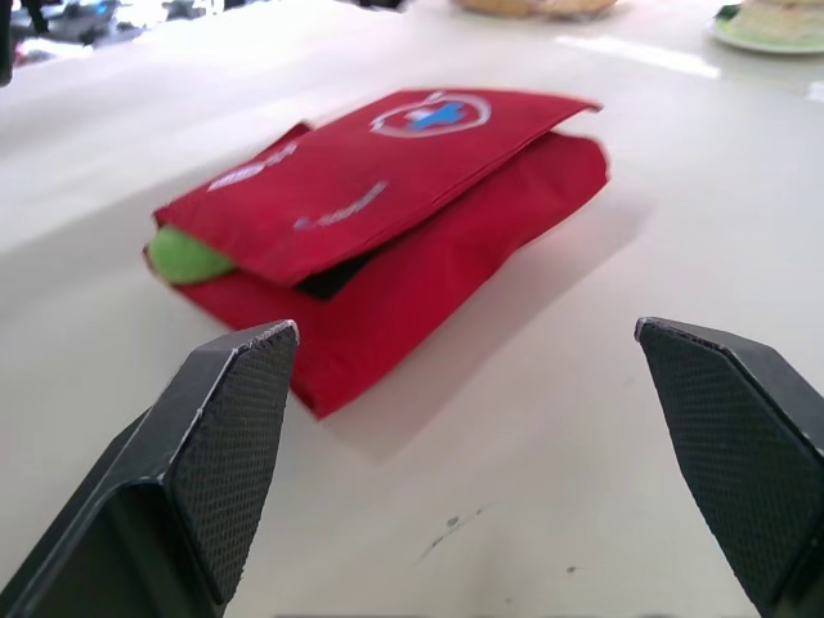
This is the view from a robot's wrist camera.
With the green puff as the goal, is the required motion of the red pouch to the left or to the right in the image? Left.
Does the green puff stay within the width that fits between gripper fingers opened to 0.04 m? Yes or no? Yes.
